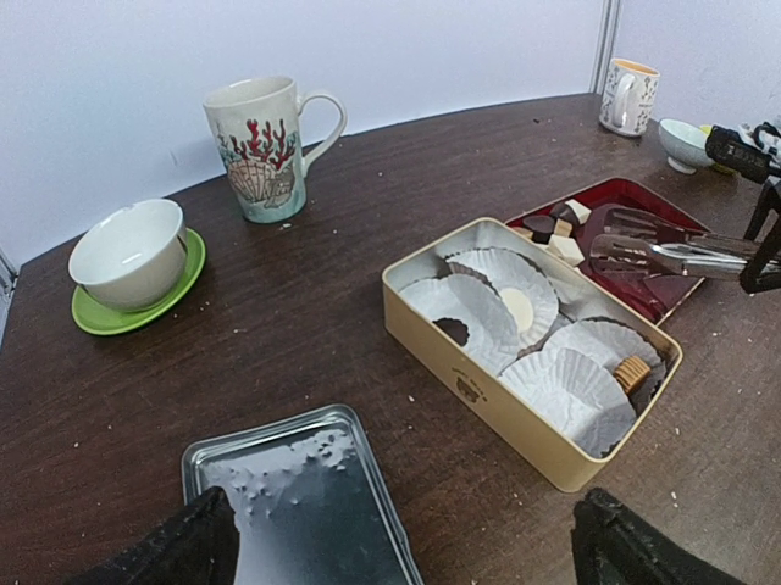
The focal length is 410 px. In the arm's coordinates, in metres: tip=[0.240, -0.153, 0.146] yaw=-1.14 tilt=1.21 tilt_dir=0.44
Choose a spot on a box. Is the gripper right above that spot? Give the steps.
Box: pixel (488, 414)
Going straight down, the gripper lands at: (411, 579)
Offset right in the picture ≈ 0.049 m
Offset up in the picture ≈ 0.099 m
Picture right, in the arm's axes = (cos(yaw), sin(yaw)) = (cos(-1.14), sin(-1.14)) = (0.418, -0.909)
Picture up, in the arm's axes = (-sin(yaw), cos(yaw)) = (0.909, 0.418)
Move = offset right · picture right + offset up · picture up = 0.049 · (0.418, -0.909) + 0.099 · (0.909, 0.418) = (0.110, -0.003) m
Target = tip + move = (0.240, -0.153) + (0.110, -0.003) = (0.350, -0.156) m
Length of the move = √(0.110² + (-0.003)²) = 0.110 m
Lined up (within 0.02 m)? 0.110 ≥ 0.02, so no
